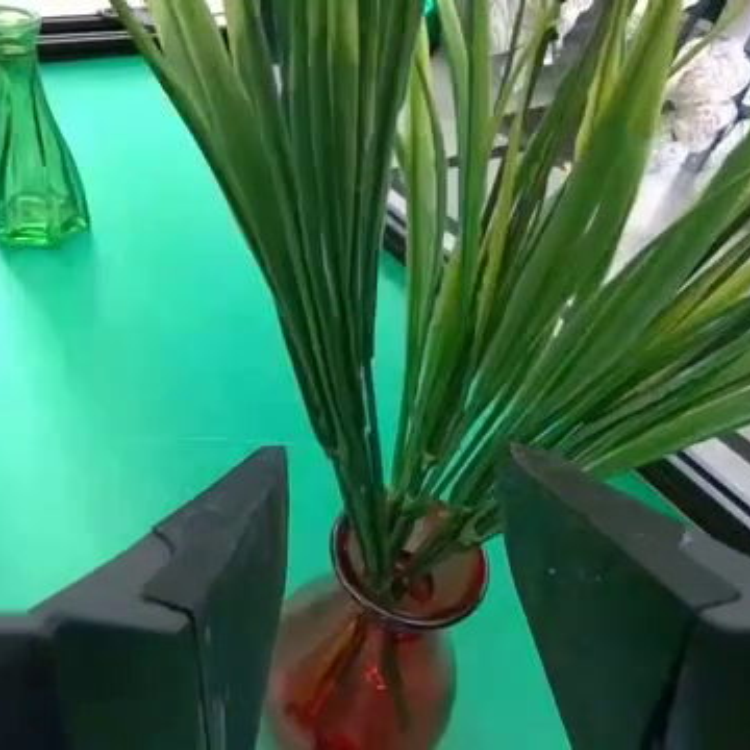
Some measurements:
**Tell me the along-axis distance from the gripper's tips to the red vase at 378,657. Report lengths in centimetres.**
approx. 6.7 centimetres

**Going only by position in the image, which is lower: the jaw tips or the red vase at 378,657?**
the red vase at 378,657

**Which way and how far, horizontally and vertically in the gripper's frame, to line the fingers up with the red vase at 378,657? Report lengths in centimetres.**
right by 0.6 centimetres, down by 10.0 centimetres

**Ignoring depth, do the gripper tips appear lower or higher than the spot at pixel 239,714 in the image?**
higher

